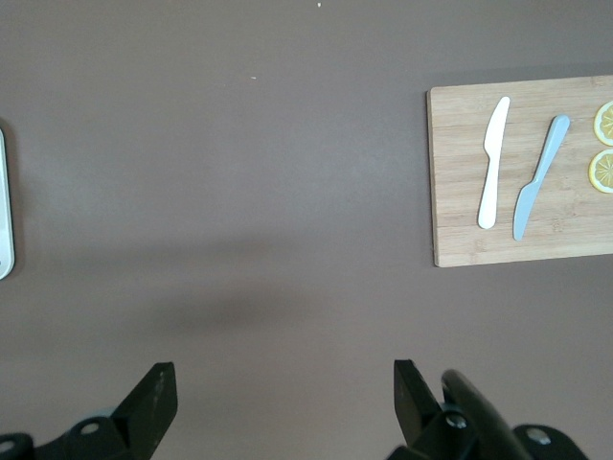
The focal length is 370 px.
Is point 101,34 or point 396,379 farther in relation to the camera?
point 101,34

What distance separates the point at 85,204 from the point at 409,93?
0.455m

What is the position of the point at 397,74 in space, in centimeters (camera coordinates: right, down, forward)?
(11.6, -20.7, 48.7)

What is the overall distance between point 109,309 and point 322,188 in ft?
1.094

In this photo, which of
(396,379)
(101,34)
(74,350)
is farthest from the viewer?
(74,350)

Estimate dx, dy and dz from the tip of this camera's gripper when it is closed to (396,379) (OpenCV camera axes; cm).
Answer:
(4.5, -0.2, -2.1)

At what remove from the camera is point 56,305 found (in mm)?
501

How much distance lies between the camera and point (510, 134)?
1.582 ft

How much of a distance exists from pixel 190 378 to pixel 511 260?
0.471 metres

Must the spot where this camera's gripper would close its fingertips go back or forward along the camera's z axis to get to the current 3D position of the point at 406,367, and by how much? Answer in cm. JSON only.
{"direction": "back", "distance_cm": 2.6}

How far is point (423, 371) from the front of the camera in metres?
0.524

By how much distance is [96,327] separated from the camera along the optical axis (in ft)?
1.656

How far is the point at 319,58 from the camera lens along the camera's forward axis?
482mm

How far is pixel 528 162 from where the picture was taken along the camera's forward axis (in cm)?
48.6

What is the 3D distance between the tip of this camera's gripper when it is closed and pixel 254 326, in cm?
36.0

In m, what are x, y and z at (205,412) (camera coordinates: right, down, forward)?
(-0.146, 0.255, 0.520)

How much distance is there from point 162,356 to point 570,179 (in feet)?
1.980

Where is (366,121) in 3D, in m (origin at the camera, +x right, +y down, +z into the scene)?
(0.076, -0.146, 0.491)

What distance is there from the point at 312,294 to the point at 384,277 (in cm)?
10.2

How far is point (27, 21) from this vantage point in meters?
0.466

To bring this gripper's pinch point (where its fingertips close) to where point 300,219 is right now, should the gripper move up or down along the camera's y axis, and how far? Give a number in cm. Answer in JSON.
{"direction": "up", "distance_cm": 7.5}

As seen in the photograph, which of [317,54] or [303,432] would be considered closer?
[317,54]

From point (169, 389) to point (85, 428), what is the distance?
4.2 centimetres

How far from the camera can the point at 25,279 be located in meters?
0.496

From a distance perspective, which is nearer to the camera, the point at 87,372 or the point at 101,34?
the point at 101,34

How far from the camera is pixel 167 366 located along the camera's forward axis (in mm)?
146

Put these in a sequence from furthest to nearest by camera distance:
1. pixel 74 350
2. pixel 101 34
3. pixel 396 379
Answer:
pixel 74 350, pixel 101 34, pixel 396 379
